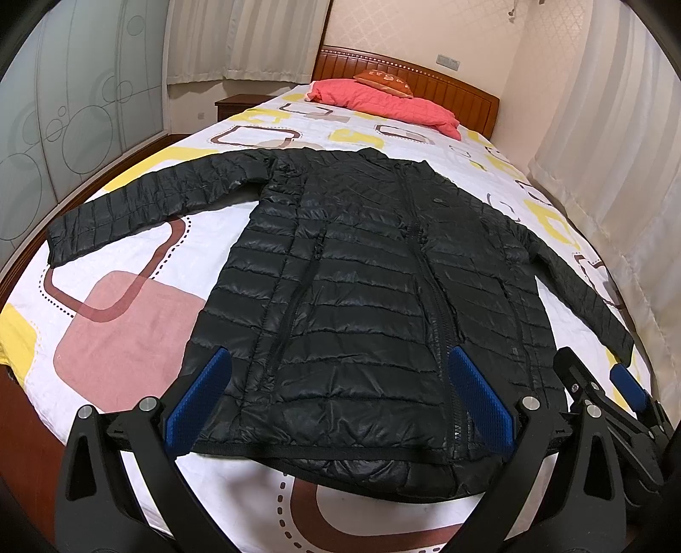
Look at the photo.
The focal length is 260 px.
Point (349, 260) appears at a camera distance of 12.9 inches.
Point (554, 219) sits 28.0 inches from the camera.
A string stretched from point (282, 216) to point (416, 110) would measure 48.8 inches.
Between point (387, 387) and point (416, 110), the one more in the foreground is point (387, 387).
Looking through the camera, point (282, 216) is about 14.5 inches away.
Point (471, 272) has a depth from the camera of 14.8 inches.
